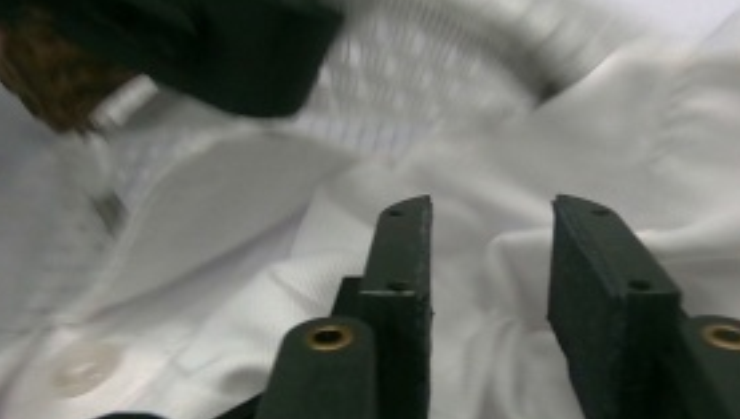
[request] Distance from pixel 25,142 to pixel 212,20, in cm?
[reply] My estimate is 20.2 cm.
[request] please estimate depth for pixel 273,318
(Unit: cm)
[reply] The depth is 17.1 cm.
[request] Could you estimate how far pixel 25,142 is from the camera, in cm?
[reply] 25.2 cm from the camera.
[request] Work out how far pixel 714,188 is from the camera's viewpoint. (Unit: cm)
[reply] Depth: 17.3 cm.
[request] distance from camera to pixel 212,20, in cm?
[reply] 8.6 cm.
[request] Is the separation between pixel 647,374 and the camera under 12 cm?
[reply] yes
